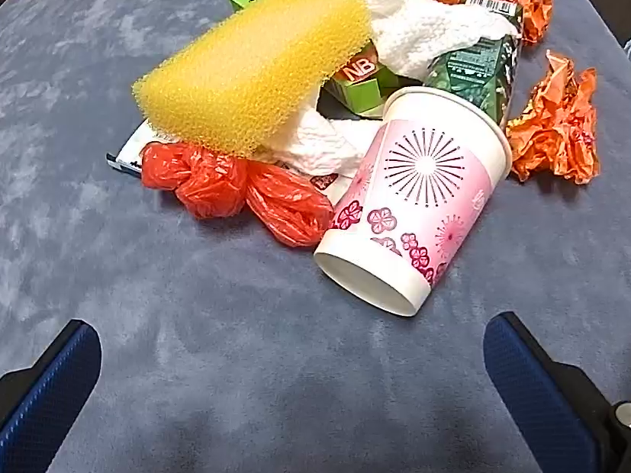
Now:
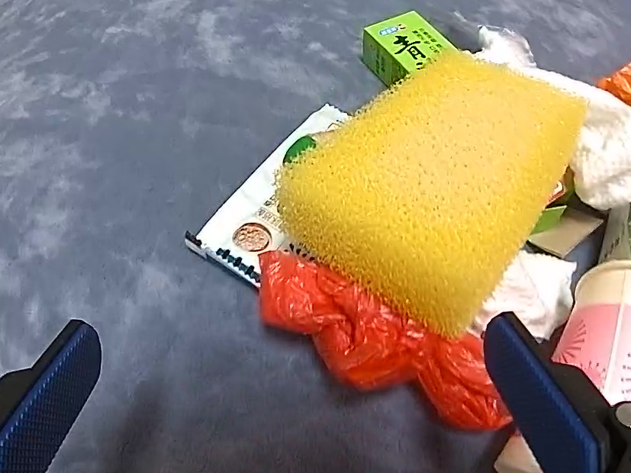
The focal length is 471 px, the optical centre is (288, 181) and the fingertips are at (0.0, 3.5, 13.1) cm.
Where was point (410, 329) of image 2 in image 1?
[221, 160]
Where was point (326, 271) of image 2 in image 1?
[180, 145]
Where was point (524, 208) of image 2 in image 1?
[302, 71]
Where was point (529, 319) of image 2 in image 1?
[338, 157]
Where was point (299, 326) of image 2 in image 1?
[166, 184]
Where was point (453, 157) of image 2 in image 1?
[242, 50]
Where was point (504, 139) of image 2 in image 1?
[289, 32]
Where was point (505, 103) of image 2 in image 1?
[296, 11]
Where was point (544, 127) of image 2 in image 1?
[323, 19]
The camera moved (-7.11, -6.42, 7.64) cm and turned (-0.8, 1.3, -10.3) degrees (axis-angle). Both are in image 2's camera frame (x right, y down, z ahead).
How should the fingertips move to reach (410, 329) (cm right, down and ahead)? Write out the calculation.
Same point in image 1: (221, 160)
Lens distortion: small
With the camera's turn undone = (221, 160) rotated by (0.8, -1.3, 10.3) degrees = (216, 141)
Shift in x = 216 − 410 = -194 px
Pixels from centre = 216 − 288 = -72 px
Depth = (focal length × move right − pixels from centre × move ahead) / shift = (471 × (-7.11) − (-72) × 7.64) / (-194) = (-3348.81 − (-550.08)) / (-194) = -2798.73 / (-194) = 14.4 cm
Right of the camera ≈ 4.0 cm
Down from the camera ≈ 4.8 cm
Offset = (right, down, depth) − fingertips = (4.0, 4.8, 14.4) − (0.0, 3.5, 13.1) = (4.0, 1.3, 1.3) cm
If I closed now, would that point be between the fingertips? maybe
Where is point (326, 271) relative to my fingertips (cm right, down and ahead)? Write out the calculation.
Same point in image 1: (180, 145)
Lens distortion: small
With the camera's turn undone = (180, 145) rotated by (0.8, -1.3, 10.3) degrees = (177, 118)
Shift in y = 118 − 271 = -153 px
Pixels from centre = 118 − 181 = -63 px
Depth = (focal length × move down − pixels from centre × move ahead) / shift = (471 × (-6.42) − (-63) × 7.64) / (-153) = (-3023.82 − (-481.32)) / (-153) = -2542.5 / (-153) = 16.6 cm
Right of the camera = (x − centre x) × depth / focal length = (326 − 288) × 16.6 / 471 = 1.3 cm
Down from the camera = (y − centre y) × depth / focal length = (271 − 181) × 16.6 / 471 = 3.2 cm
Offset = (right, down, depth) − fingertips = (1.3, 3.2, 16.6) − (0.0, 3.5, 13.1) = (1.3, -0.3, 3.5) cm
If I closed now, would that point be between the fingertips? no
